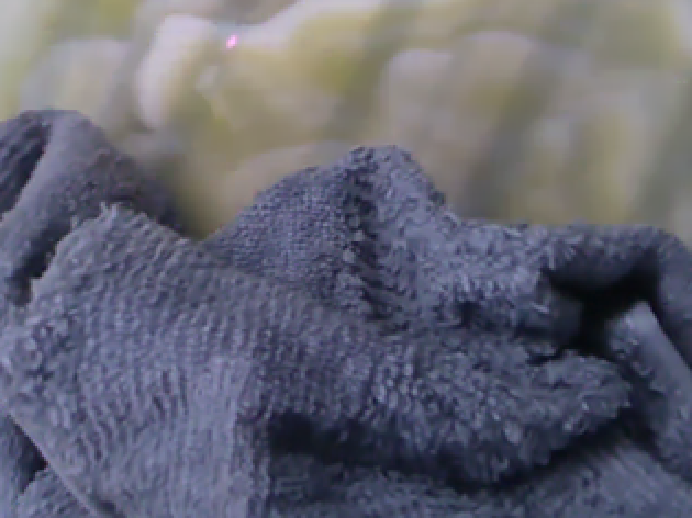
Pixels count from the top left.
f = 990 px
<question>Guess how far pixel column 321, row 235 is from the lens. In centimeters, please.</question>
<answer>19.6 cm</answer>
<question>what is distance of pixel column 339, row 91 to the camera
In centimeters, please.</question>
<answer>26.3 cm</answer>
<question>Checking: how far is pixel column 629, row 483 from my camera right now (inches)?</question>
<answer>6.9 in</answer>
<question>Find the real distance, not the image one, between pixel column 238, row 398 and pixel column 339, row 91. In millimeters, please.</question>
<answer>128 mm</answer>
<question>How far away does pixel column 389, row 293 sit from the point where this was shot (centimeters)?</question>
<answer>19.2 cm</answer>
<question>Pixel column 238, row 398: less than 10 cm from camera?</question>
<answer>no</answer>
